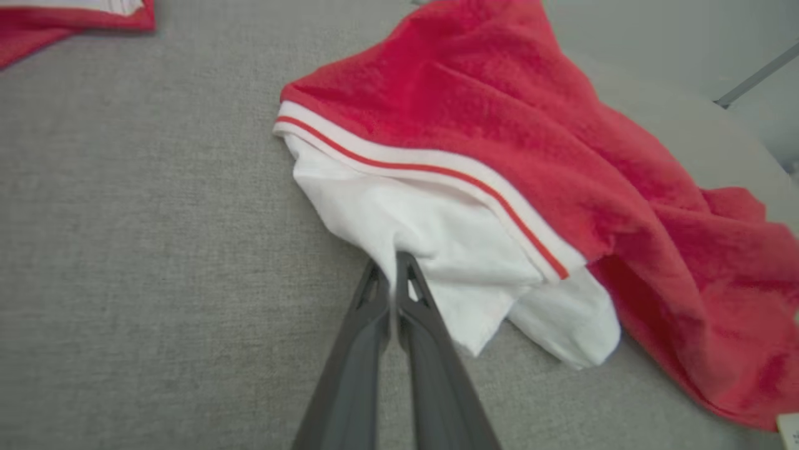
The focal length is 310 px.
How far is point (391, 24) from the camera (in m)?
0.241
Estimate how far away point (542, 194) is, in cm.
11.8
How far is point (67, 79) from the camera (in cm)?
13.3
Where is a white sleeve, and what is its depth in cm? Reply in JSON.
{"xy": [400, 218], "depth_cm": 11.2}
